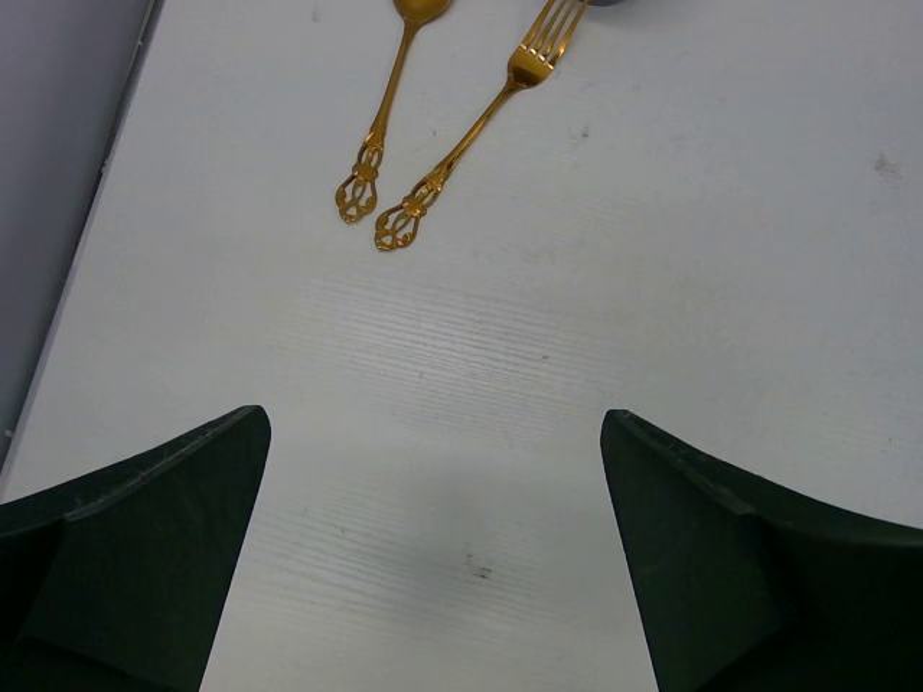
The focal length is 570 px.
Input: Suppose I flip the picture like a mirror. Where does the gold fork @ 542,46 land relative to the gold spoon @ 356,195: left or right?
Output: Left.
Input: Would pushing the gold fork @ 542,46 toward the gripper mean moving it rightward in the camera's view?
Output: No.
